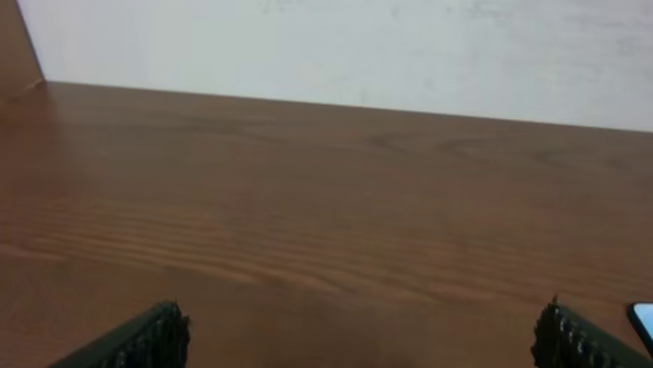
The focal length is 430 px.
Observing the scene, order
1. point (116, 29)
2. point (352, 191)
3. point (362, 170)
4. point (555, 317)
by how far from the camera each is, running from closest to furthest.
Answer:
point (555, 317), point (352, 191), point (362, 170), point (116, 29)

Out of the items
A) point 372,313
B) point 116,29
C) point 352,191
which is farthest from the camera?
point 116,29

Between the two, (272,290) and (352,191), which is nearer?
(272,290)

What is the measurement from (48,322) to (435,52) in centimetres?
48.8

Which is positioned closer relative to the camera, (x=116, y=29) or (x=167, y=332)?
(x=167, y=332)

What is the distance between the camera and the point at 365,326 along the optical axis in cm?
29.5

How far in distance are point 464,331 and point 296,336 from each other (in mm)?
114

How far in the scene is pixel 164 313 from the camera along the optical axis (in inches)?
3.55

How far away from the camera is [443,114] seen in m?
0.59

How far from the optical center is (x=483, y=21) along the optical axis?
20.42 inches

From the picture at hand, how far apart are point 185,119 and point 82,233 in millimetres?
232

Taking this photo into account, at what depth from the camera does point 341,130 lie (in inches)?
21.70

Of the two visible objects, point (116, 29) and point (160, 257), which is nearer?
point (160, 257)

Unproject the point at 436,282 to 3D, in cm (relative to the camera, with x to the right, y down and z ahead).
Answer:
(8.6, 7.6, 32.8)

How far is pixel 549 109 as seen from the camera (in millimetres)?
562

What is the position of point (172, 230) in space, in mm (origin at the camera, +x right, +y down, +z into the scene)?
(-131, 40, 382)

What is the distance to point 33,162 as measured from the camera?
48.1 cm

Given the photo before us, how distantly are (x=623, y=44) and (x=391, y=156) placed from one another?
1.084 ft

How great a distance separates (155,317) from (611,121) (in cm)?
64.3

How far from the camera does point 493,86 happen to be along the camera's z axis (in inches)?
22.05

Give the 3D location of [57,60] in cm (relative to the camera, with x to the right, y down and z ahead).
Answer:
(-39.4, -18.3, 66.2)

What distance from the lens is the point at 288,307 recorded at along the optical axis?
310mm

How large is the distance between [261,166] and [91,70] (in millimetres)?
365
